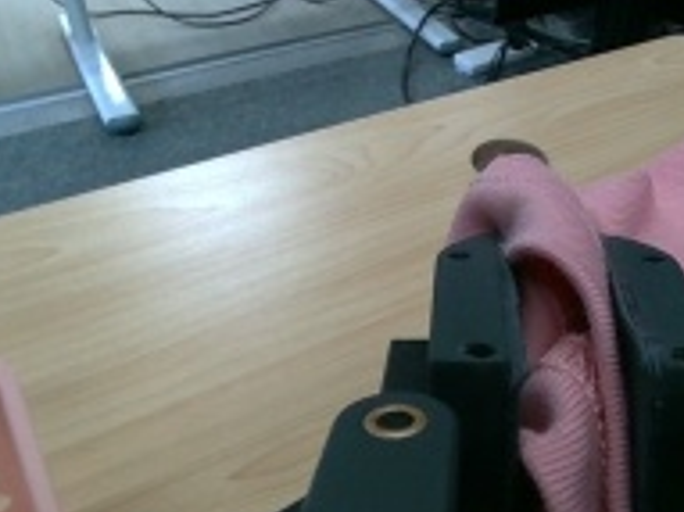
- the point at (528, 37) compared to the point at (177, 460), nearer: the point at (177, 460)
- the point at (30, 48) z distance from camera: 6.1 ft
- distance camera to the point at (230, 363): 1.2 ft
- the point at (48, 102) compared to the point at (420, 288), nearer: the point at (420, 288)
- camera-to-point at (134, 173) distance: 5.0 ft
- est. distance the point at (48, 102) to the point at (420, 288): 4.8 ft
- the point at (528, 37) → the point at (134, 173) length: 3.1 ft
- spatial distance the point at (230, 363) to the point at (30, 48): 5.5 ft
